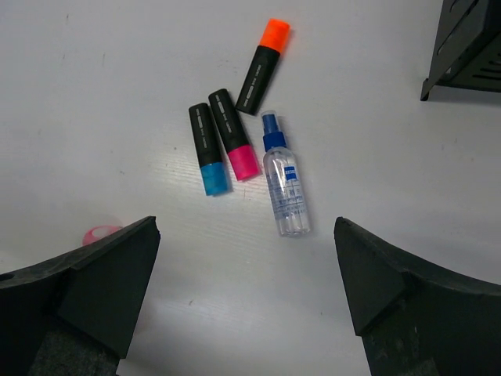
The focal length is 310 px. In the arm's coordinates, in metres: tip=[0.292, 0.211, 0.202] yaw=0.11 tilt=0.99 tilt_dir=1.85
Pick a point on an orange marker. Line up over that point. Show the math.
Orange marker: at (262, 66)
Where the gripper would land: (293, 220)
Error right in the picture ≈ -0.033 m
Error up in the picture ≈ 0.165 m
Picture right, in the arm's axes = (cos(yaw), sin(yaw)) = (cos(0.11), sin(0.11)) = (0.994, 0.110)
Picture up, in the arm's axes = (-sin(yaw), cos(yaw)) = (-0.110, 0.994)
Move = error right × picture right + error up × picture up = -0.033 × (0.994, 0.110) + 0.165 × (-0.110, 0.994) = (-0.051, 0.160) m
Goal = tip + move = (0.292, 0.211) + (-0.051, 0.160) = (0.241, 0.371) m
Distance to move = √((-0.051)² + 0.160²) = 0.168 m
Lined up before the move (within 0.02 m)? 0.168 ≥ 0.02, so no
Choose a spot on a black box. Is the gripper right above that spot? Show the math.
Black box: at (470, 43)
Where the gripper would land: (293, 220)
Error right in the picture ≈ 0.132 m
Error up in the picture ≈ 0.119 m
Picture right, in the arm's axes = (cos(yaw), sin(yaw)) = (cos(0.11), sin(0.11)) = (0.994, 0.110)
Picture up, in the arm's axes = (-sin(yaw), cos(yaw)) = (-0.110, 0.994)
Move = error right × picture right + error up × picture up = 0.132 × (0.994, 0.110) + 0.119 × (-0.110, 0.994) = (0.118, 0.133) m
Goal = tip + move = (0.292, 0.211) + (0.118, 0.133) = (0.410, 0.344) m
Distance to move = √(0.118² + 0.133²) = 0.178 m
Lined up (within 0.02 m)? 0.178 ≥ 0.02, so no
